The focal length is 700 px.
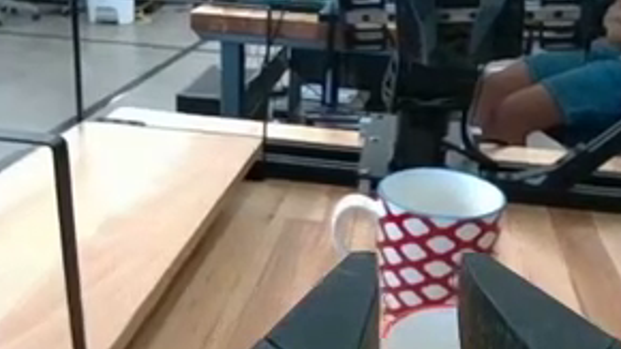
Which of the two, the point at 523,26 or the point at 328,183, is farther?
the point at 328,183

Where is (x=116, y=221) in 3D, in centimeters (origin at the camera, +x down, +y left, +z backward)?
(3.5, 14.4, -53.5)

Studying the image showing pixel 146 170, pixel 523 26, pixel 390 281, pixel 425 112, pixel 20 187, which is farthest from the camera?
pixel 425 112

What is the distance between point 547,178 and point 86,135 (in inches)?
18.44

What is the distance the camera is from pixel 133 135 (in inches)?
28.29

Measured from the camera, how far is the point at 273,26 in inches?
69.41

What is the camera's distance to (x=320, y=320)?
8.0 centimetres

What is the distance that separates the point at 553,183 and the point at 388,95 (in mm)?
192

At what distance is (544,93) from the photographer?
188.9 cm

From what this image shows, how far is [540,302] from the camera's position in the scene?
0.09 meters

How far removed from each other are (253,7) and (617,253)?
135.8cm

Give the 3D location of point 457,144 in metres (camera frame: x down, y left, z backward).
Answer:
(-0.032, -0.159, -0.737)

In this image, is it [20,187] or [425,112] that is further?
[425,112]

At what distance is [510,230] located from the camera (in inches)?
25.72

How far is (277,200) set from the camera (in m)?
0.70

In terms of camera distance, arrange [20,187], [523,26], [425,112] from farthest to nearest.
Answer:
[425,112] → [20,187] → [523,26]

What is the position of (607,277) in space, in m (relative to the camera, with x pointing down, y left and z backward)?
(0.088, -0.253, -0.574)

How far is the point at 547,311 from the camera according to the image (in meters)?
0.08

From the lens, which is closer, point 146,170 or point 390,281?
point 390,281

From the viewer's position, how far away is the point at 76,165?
63.6 cm

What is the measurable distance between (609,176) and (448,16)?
1.108 feet

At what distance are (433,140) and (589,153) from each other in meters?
0.16

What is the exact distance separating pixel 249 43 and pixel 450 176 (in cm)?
137.1
